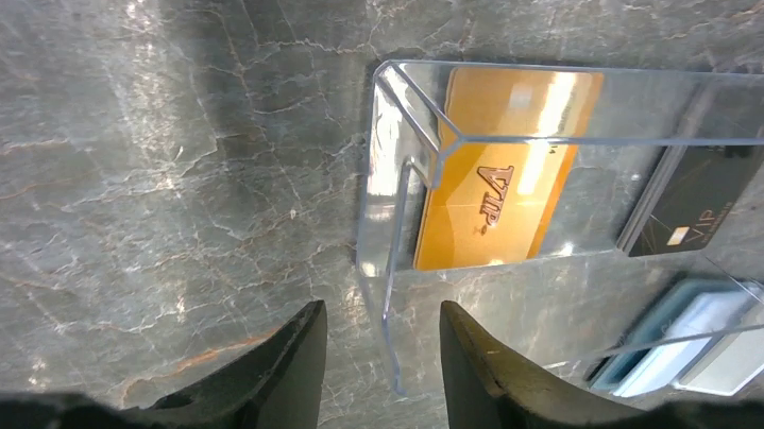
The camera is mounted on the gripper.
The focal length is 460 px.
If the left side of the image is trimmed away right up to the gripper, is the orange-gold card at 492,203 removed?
no
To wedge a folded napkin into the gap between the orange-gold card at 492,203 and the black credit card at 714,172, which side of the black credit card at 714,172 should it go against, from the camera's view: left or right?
left
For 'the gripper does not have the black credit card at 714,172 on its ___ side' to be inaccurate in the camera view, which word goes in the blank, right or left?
right
